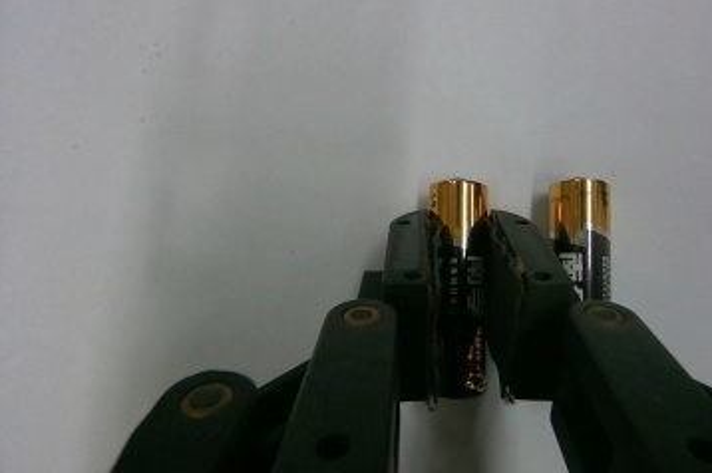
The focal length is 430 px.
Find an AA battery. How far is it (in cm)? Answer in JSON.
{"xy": [456, 195], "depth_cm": 9.6}
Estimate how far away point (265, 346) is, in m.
0.11
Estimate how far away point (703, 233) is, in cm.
11.3
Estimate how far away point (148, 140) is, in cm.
11.3
